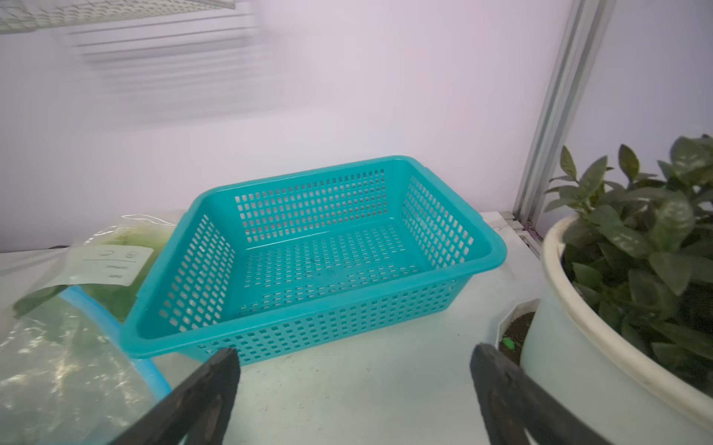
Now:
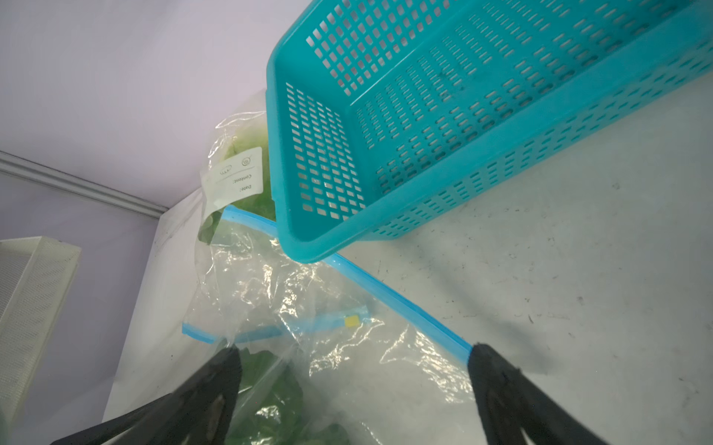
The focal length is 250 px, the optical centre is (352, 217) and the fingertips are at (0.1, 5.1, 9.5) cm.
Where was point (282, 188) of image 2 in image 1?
[151, 290]
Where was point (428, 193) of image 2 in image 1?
[254, 327]
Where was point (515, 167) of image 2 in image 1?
[329, 334]
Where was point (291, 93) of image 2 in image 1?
[204, 223]
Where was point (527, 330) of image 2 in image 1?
out of view
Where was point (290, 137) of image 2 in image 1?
[183, 254]
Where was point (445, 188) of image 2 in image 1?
[266, 327]
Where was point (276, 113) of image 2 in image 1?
[182, 231]
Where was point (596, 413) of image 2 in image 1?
out of view
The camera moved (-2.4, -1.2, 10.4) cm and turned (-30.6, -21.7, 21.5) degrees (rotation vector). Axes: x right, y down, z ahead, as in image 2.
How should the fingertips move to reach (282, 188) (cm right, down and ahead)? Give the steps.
In image 1: (151, 290)
Lens distortion: small
Without the rotation = (151, 290) rotated by (30.6, 21.7, -21.5) degrees = (289, 193)
Parallax in x = 289 − 282 = 7 px, too small to triangulate
Estimated depth ≈ 19.1 cm
Right of the camera = (x − centre x) × depth / focal length = (282 − 352) × 19.1 / 250 = -5.3 cm
Down from the camera = (y − centre y) × depth / focal length = (188 − 217) × 19.1 / 250 = -2.2 cm
From the fingertips = (right, down, depth) − fingertips = (-5.3, -2.2, 19.1) − (0.1, 5.1, 9.5) = (-5.4, -7.3, 9.6) cm
Would closing now pinch that exact spot? no
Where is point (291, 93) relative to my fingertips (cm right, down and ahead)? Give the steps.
In image 1: (204, 223)
Lens distortion: small, but non-square pixels can throw off triangulation
Estimated depth ≈ 27.0 cm
Right of the camera ≈ -6.6 cm
Down from the camera ≈ -12.5 cm
From the fingertips = (right, down, depth) − fingertips = (-6.6, -12.5, 27.0) − (0.1, 5.1, 9.5) = (-6.7, -17.6, 17.5) cm
Would closing now pinch that exact spot? no
